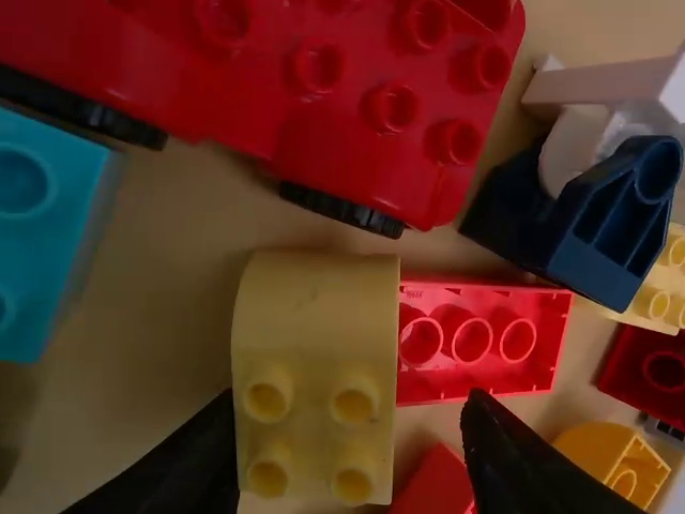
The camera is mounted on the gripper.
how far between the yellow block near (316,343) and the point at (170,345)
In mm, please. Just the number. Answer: 37
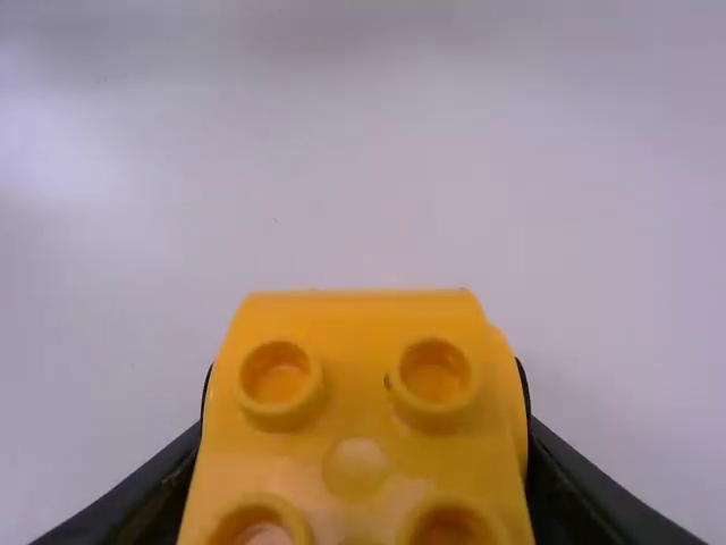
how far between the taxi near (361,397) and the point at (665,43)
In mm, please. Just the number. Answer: 243
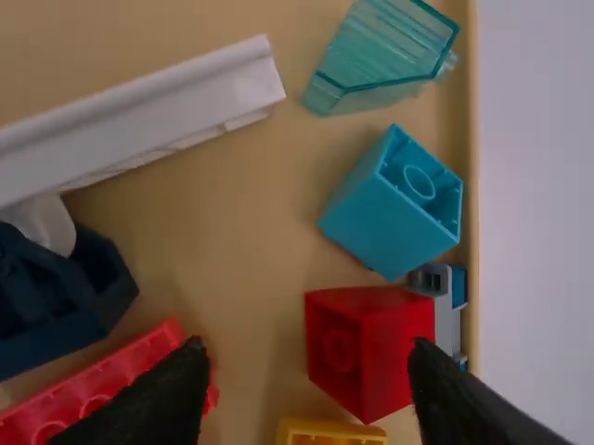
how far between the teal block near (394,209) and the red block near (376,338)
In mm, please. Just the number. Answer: 38
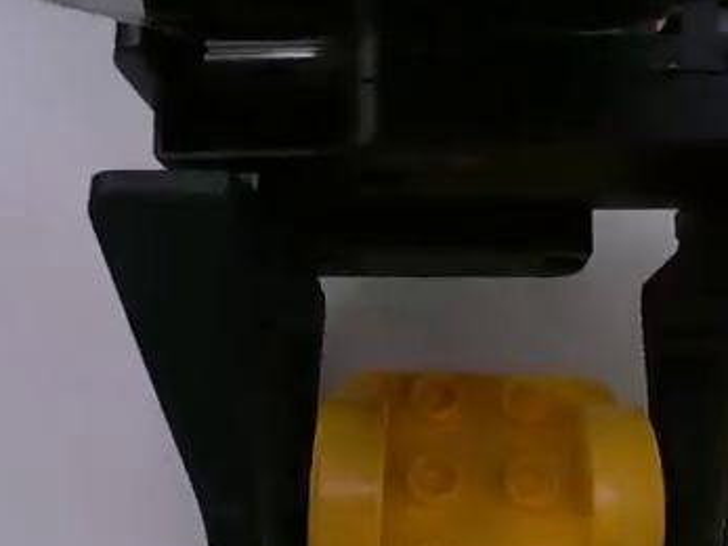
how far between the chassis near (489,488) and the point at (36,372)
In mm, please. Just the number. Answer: 104
